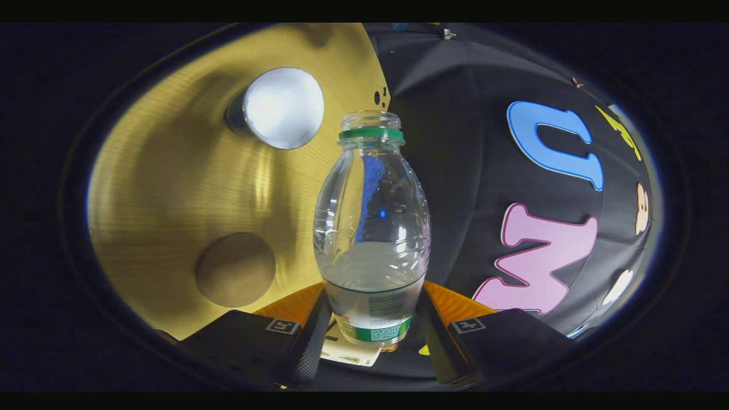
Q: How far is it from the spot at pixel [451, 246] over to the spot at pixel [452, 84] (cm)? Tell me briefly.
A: Around 48.9 centimetres.
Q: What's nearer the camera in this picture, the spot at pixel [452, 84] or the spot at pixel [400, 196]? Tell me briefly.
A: Going with the spot at pixel [400, 196].
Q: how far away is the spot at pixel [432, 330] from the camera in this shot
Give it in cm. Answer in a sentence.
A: I'd estimate 7.6 centimetres.
